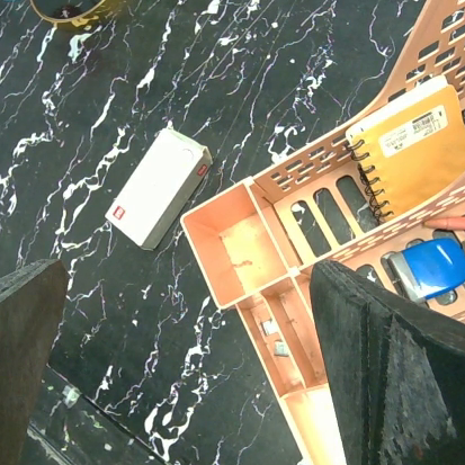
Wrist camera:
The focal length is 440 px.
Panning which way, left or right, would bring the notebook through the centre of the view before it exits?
right
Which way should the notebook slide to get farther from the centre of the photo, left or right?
right
